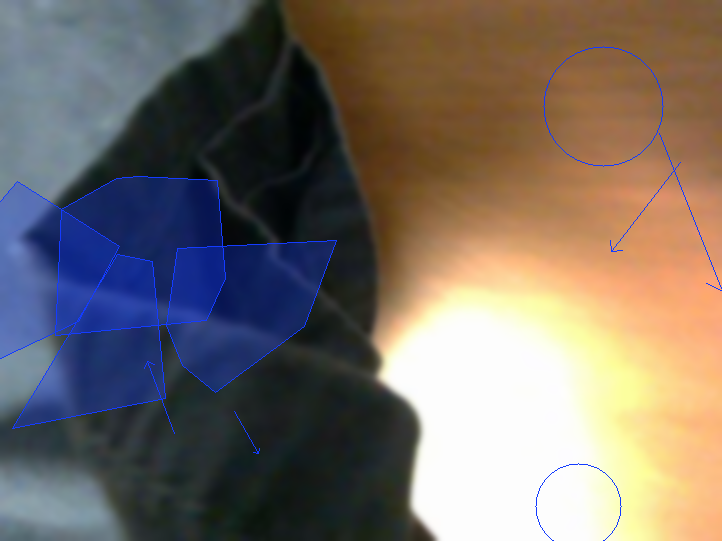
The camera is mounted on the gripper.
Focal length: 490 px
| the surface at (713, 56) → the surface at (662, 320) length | 5.9 cm |
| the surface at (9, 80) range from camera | 14.1 cm |
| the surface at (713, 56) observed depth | 10.6 cm |
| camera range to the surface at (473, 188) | 12.2 cm |
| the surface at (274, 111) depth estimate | 12.2 cm |
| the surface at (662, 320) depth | 12.4 cm |
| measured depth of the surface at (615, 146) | 11.4 cm |
